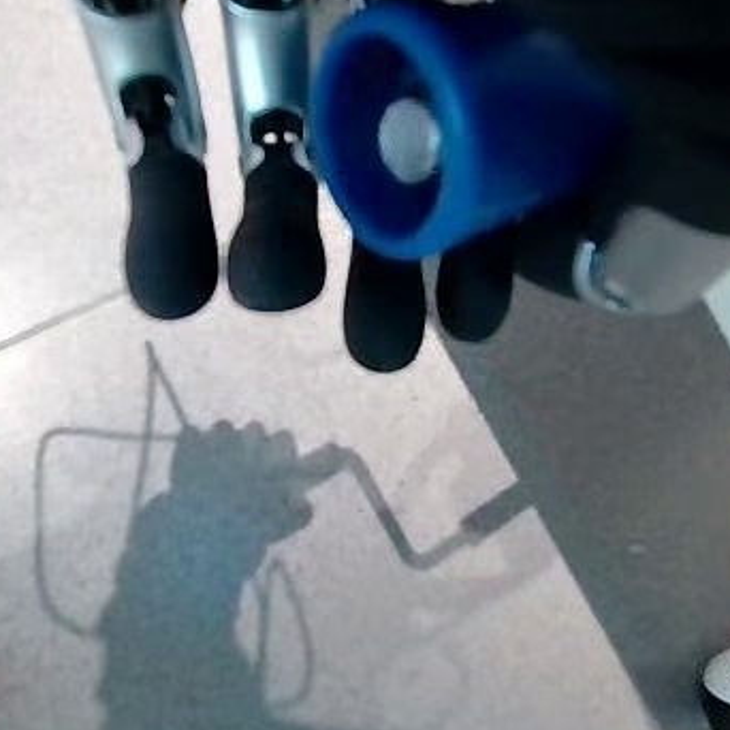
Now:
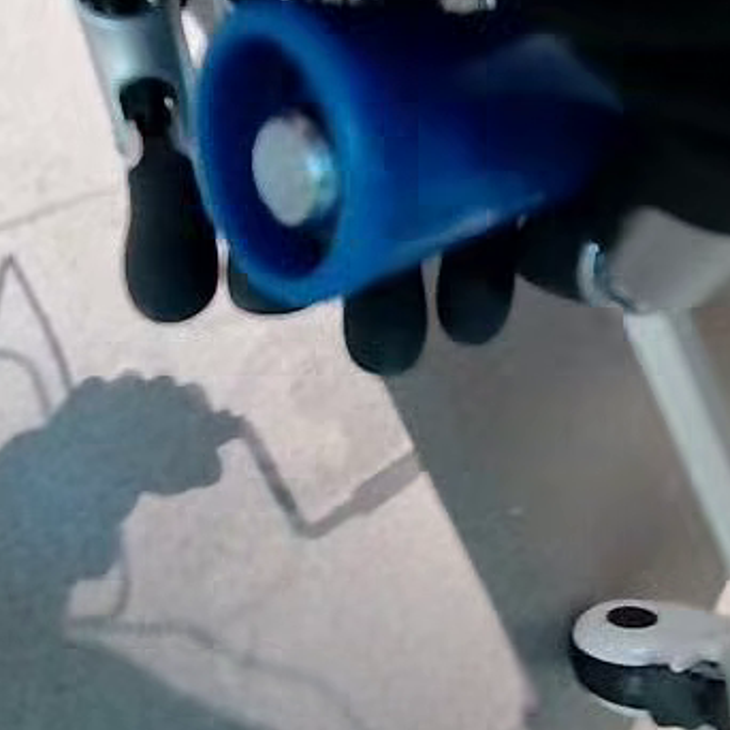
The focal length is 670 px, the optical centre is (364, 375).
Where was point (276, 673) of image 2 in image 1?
[390, 702]
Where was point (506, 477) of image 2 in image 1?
[619, 511]
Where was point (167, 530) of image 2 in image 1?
[284, 556]
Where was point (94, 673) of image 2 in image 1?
[222, 690]
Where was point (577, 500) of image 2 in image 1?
[699, 536]
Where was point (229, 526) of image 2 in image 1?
[341, 554]
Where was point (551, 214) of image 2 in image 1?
on the gripper
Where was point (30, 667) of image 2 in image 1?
[166, 680]
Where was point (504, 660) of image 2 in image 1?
[629, 704]
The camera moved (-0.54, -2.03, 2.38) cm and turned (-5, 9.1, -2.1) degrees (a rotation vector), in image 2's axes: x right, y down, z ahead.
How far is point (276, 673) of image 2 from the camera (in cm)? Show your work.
Match in image 1: (390, 702)
Lens distortion: small
Without the rotation = (390, 702) rotated by (5, -9.1, 2.1) degrees = (274, 633)
Shift in y = 633 - 673 = -40 px
Pixels from centre = 633 - 375 = 258 px
Depth = (focal length × move down - pixels from centre × move ahead) / shift = (670 × (-2.03) - 258 × 2.38) / (-40) = (-1360.1 - 614.04) / (-40) = -1974.14 / (-40) = 49.4 cm
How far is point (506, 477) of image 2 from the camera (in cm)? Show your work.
Match in image 1: (619, 511)
Lens distortion: small
Without the rotation = (619, 511) rotated by (5, -9.1, 2.1) degrees = (497, 453)
Shift in y = 453 - 477 = -24 px
Pixels from centre = 453 - 375 = 78 px
Depth = (focal length × move down - pixels from centre × move ahead) / shift = (670 × (-2.03) - 78 × 2.38) / (-24) = (-1360.1 - 185.64) / (-24) = -1545.74 / (-24) = 64.4 cm
